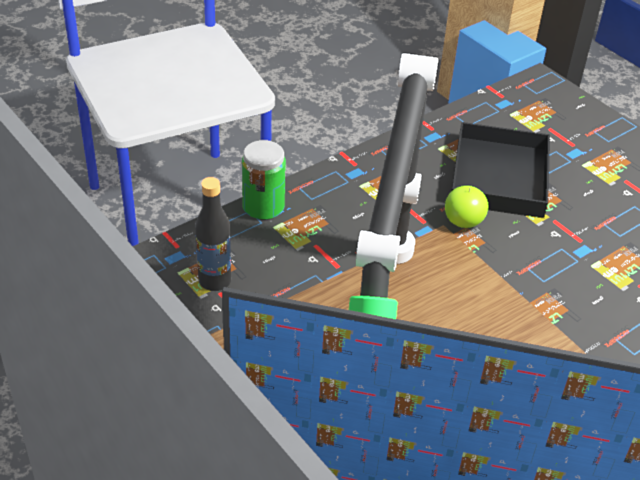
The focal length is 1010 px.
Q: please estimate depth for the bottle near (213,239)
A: Estimated at 174 cm.
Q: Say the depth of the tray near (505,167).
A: About 212 cm.
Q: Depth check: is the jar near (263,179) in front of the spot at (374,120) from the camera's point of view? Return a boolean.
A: true
